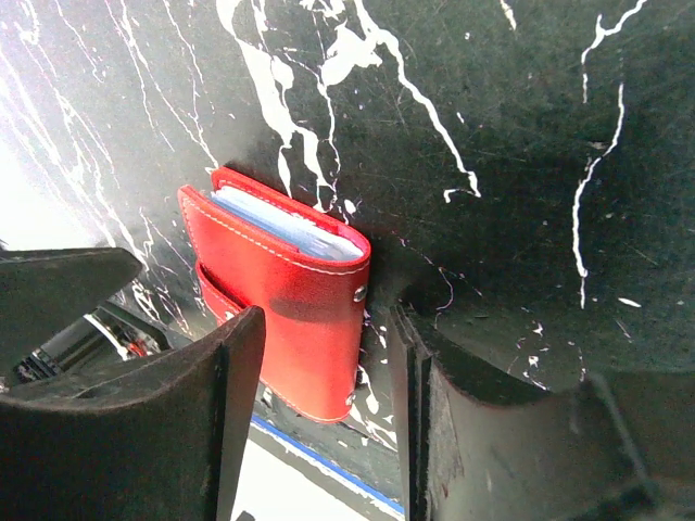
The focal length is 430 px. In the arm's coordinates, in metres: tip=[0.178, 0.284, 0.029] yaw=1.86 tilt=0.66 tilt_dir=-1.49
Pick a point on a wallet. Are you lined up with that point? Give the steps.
Wallet: at (310, 295)
Where the gripper would land if it went straight down: (325, 312)
Gap right in the picture ~ -0.002 m
Gap up in the picture ~ 0.012 m
Picture right, in the arm's axes = (cos(yaw), sin(yaw)) = (cos(1.86), sin(1.86)) = (-0.285, 0.958)
Picture up, in the arm's axes = (-sin(yaw), cos(yaw)) = (-0.958, -0.285)
Move = gap right * picture right + gap up * picture up = -0.002 * (-0.285, 0.958) + 0.012 * (-0.958, -0.285) = (-0.011, -0.005) m
New position = tip + move = (0.178, 0.284) + (-0.011, -0.005) = (0.167, 0.279) m
Length of the move = sqrt((-0.011)**2 + (-0.005)**2) = 0.012 m
Lined up (within 0.02 m)? 0.012 < 0.02, so yes
